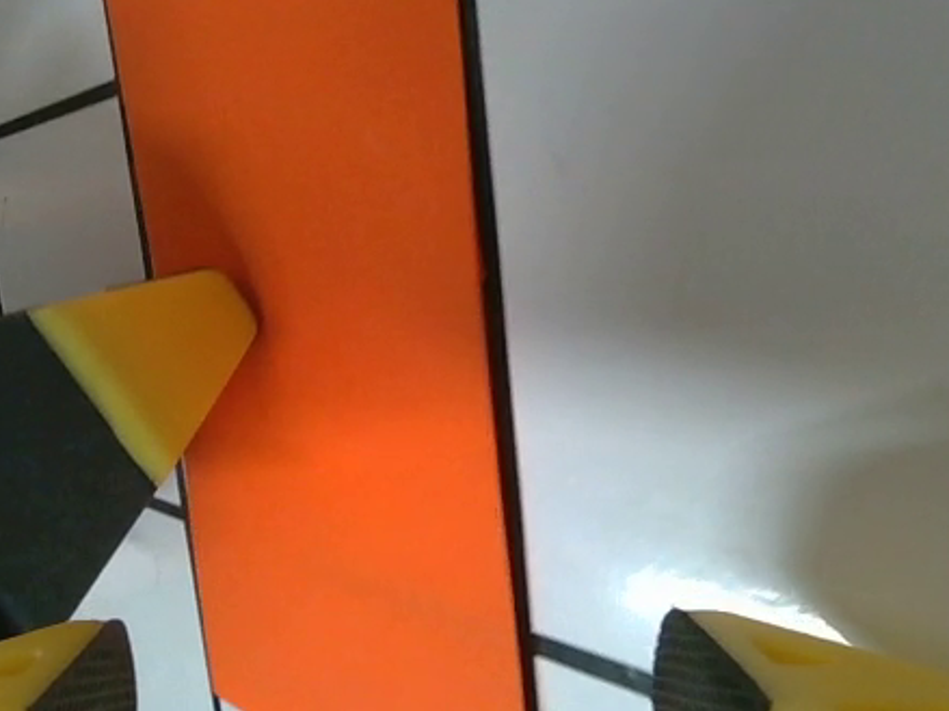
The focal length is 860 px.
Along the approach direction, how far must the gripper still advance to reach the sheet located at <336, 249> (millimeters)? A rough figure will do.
70 millimeters.

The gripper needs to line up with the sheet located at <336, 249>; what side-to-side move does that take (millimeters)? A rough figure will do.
9 millimeters left.

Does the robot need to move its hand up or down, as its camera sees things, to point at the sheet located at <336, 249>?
Up.

